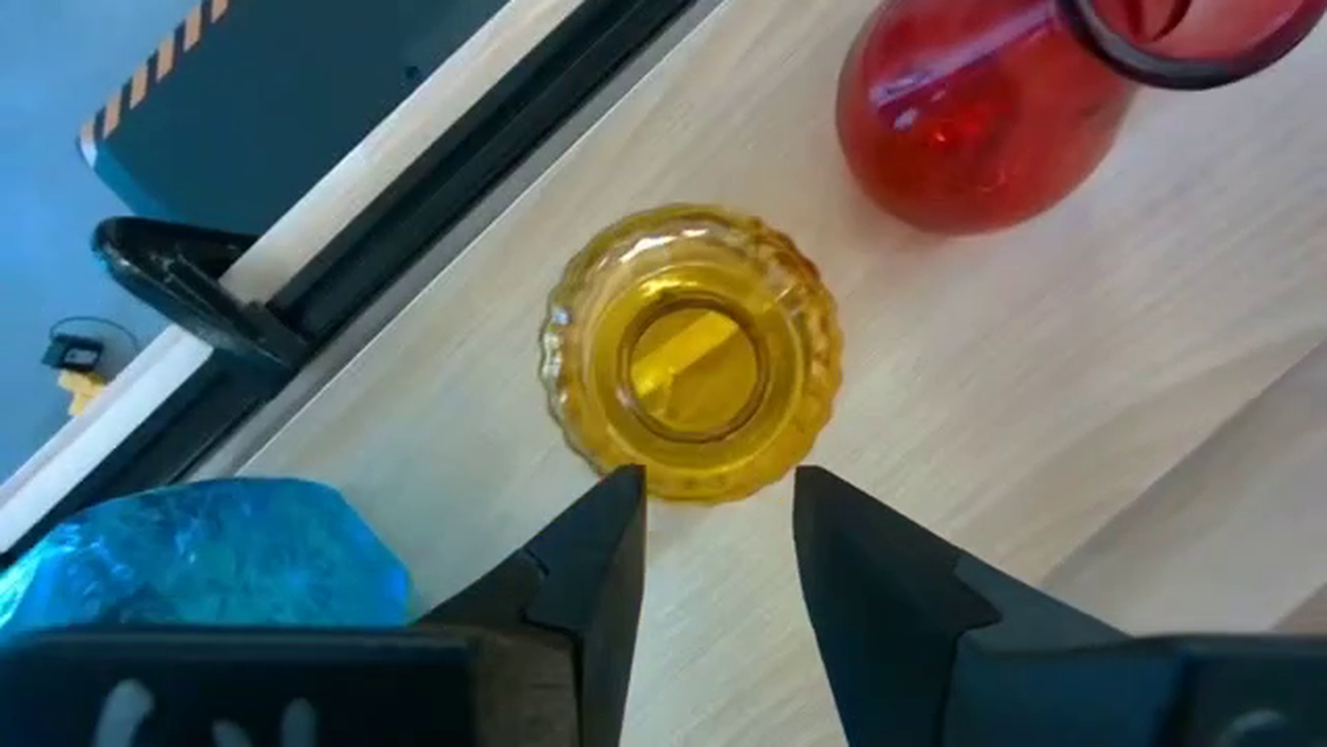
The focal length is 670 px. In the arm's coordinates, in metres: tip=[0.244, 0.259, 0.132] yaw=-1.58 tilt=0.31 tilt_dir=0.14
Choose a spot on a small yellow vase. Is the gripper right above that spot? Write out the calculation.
Small yellow vase: at (693, 341)
Going straight down, the gripper lands at: (726, 477)
Gap right in the picture ≈ -0.006 m
Gap up in the picture ≈ 0.025 m
Picture right, in the arm's axes = (cos(yaw), sin(yaw)) = (cos(-1.58), sin(-1.58)) = (-0.009, -1.000)
Picture up, in the arm's axes = (-sin(yaw), cos(yaw)) = (1.000, -0.009)
Move = gap right × picture right + gap up × picture up = -0.006 × (-0.009, -1.000) + 0.025 × (1.000, -0.009) = (0.025, 0.006) m
New position = tip + move = (0.244, 0.259) + (0.025, 0.006) = (0.269, 0.265) m
Length of the move = √(0.025² + 0.006²) = 0.026 m
Lined up (within 0.02 m)? 0.026 ≥ 0.02, so no
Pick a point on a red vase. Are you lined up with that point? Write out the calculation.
Red vase: at (987, 84)
Going straight down, the gripper lands at: (726, 477)
Gap right in the picture ≈ 0.055 m
Gap up in the picture ≈ 0.080 m
Picture right, in the arm's axes = (cos(yaw), sin(yaw)) = (cos(-1.58), sin(-1.58)) = (-0.009, -1.000)
Picture up, in the arm's axes = (-sin(yaw), cos(yaw)) = (1.000, -0.009)
Move = gap right × picture right + gap up × picture up = 0.055 × (-0.009, -1.000) + 0.080 × (1.000, -0.009) = (0.080, -0.056) m
New position = tip + move = (0.244, 0.259) + (0.080, -0.056) = (0.324, 0.203) m
Length of the move = √(0.080² + (-0.056)²) = 0.098 m
Lined up (within 0.02 m)? 0.098 ≥ 0.02, so no
